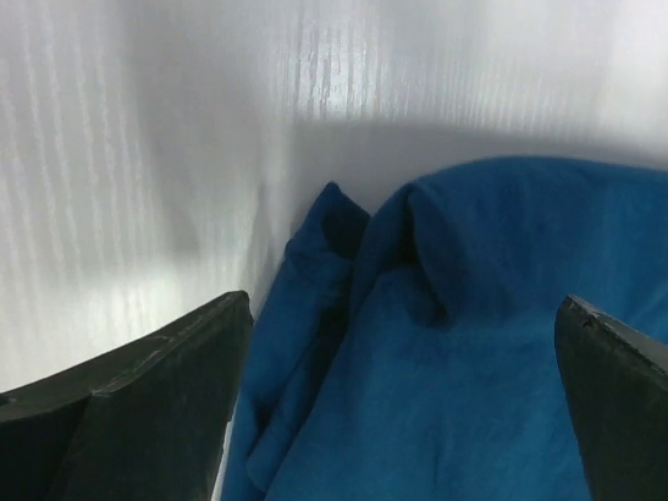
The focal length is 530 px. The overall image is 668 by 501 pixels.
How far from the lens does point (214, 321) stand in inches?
5.08

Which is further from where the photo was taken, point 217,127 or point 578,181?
point 578,181

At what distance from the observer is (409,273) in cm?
16.4

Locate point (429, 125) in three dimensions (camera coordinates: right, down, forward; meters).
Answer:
(0.033, -0.043, 0.177)

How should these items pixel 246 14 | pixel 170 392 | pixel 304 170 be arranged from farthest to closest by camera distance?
pixel 304 170 → pixel 246 14 → pixel 170 392

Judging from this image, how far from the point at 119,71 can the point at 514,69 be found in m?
0.13

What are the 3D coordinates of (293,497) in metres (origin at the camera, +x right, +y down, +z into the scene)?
(-0.014, 0.087, 0.190)

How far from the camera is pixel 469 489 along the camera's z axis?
0.22 metres

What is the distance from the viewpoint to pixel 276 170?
166mm

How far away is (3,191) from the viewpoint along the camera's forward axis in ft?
0.47

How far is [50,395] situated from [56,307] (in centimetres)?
8.4

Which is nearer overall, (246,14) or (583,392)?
(583,392)

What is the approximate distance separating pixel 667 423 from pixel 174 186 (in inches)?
5.30

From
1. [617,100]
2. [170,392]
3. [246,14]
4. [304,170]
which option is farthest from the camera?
[617,100]

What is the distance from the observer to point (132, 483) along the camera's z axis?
9.3 cm

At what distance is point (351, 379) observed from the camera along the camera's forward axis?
6.97 inches

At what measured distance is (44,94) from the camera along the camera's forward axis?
13.7 centimetres

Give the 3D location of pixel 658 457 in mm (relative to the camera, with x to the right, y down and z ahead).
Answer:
(55, 35, 83)

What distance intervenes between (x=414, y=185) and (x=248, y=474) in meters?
0.12

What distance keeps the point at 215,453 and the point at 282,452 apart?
67mm

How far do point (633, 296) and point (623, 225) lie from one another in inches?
1.28

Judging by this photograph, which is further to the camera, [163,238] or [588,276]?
[588,276]

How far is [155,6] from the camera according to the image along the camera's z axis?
136 mm
